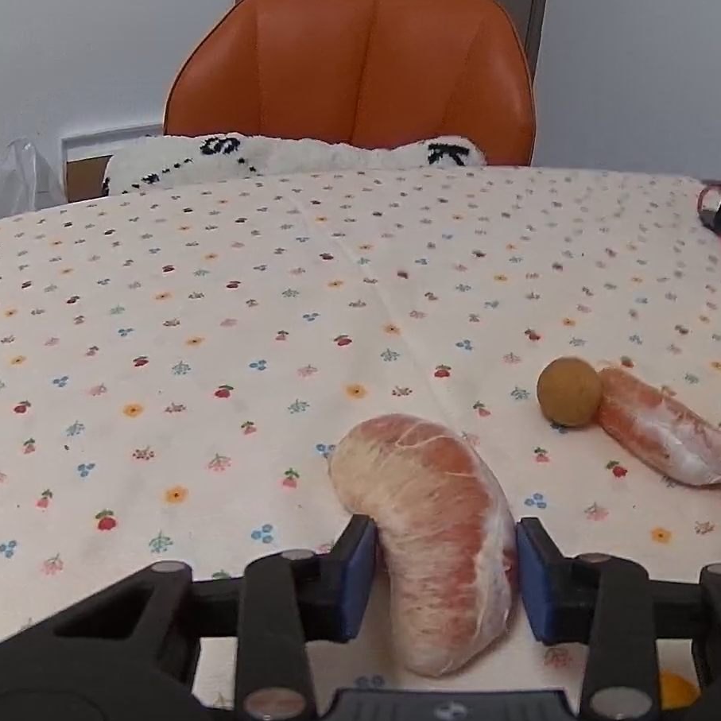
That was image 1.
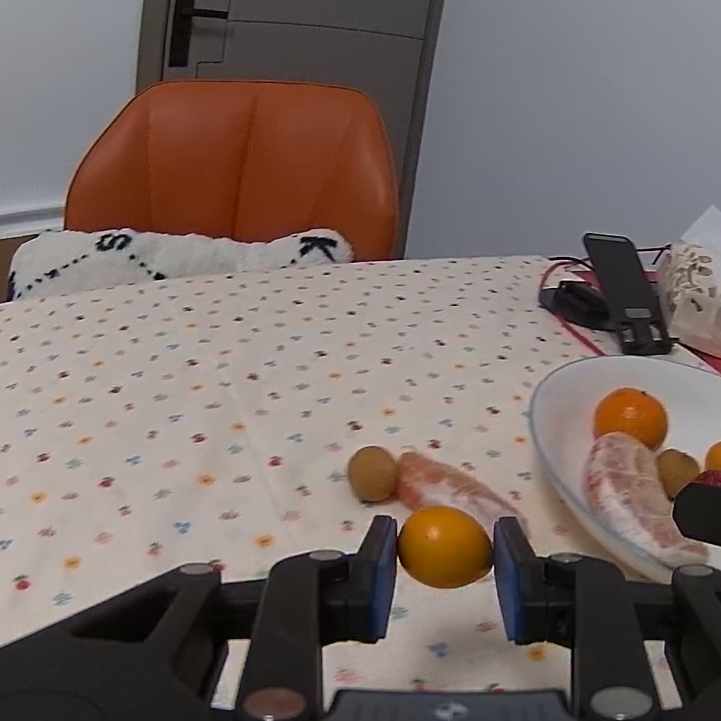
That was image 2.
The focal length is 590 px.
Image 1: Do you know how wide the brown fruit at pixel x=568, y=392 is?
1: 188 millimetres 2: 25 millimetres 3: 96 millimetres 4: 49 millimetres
2

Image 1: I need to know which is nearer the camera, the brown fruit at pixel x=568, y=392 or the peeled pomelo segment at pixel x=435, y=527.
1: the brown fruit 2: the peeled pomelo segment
2

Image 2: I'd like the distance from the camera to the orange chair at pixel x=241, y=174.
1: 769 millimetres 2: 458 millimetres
1

